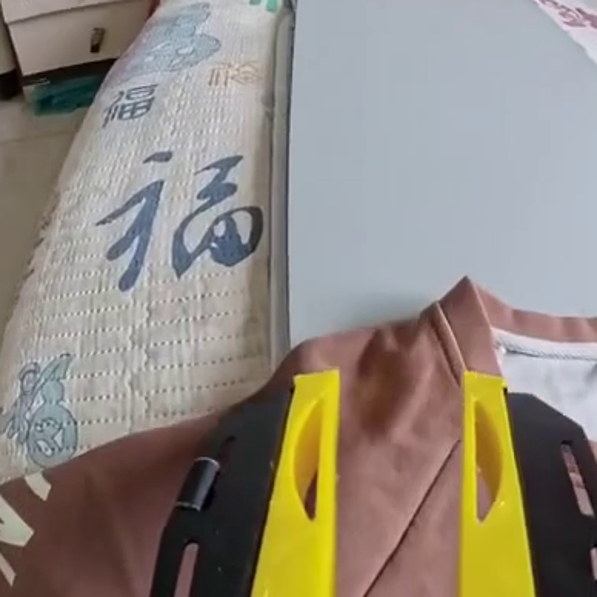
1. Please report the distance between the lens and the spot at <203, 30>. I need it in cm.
41.3 centimeters
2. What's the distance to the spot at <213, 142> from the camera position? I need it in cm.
30.8 centimeters
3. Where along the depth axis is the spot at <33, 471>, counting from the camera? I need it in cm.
18.1 centimeters
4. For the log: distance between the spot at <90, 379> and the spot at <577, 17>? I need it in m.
0.971 meters
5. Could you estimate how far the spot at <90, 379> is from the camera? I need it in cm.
21.2 centimeters
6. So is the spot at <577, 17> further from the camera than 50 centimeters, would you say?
yes
